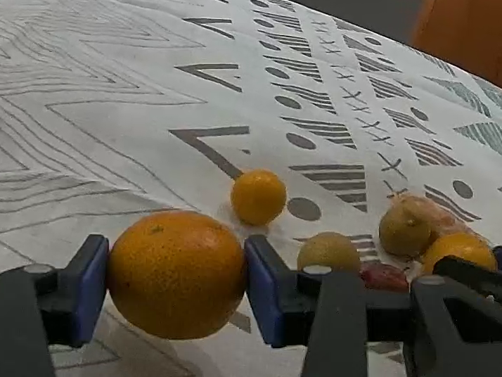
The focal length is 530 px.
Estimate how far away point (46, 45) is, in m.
0.31
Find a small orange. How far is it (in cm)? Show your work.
Pixel: (260, 190)
Opposite edges: (230, 197), (285, 197)
Span in pixels = 285 - 230 = 55 px
True span ~ 2.5 cm
Distance = focal length * true span / span in pixels = 530 * 2.5 / 55 = 24.1 cm
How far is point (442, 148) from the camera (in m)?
0.34
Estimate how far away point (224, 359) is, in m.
0.17
